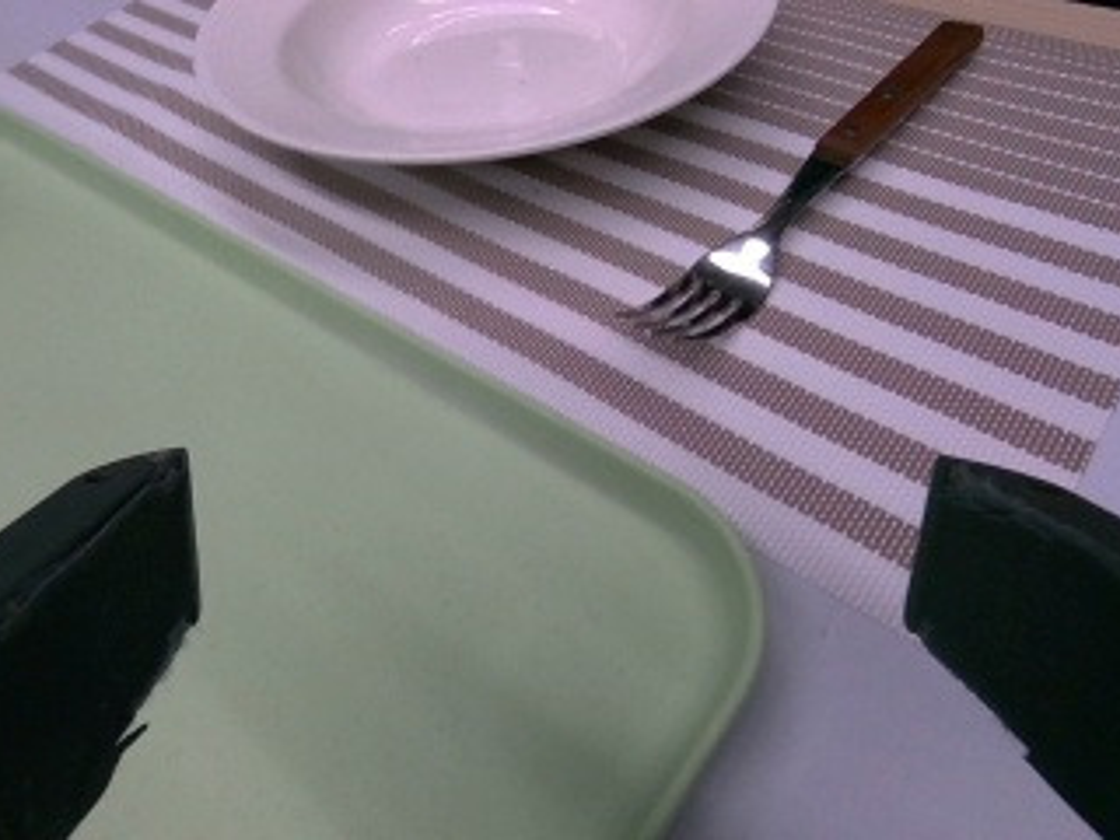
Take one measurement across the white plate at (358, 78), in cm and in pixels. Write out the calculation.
Real size ≈ 16.7 cm
Edge pixels: (201, 82), (712, 82)
Size in the image = 712 - 201 = 511 px
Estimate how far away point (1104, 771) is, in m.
0.068
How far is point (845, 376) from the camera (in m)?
0.193
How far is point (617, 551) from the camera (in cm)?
16.9
